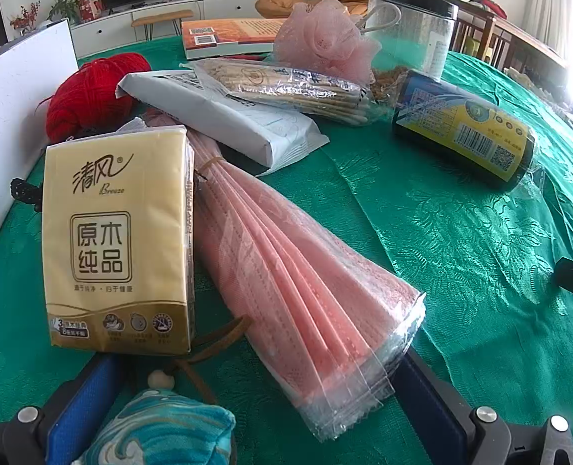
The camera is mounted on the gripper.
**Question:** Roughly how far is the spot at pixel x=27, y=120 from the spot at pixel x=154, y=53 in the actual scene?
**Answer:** 24.8 cm.

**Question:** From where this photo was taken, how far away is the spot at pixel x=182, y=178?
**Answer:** 8.5 cm.

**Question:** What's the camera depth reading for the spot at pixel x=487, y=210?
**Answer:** 17.7 cm.

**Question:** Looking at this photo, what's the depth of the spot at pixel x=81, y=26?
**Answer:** 166.0 cm.

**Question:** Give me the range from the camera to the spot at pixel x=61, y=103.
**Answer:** 14.5 cm.

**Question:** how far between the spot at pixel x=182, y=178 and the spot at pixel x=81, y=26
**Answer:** 281.4 cm.

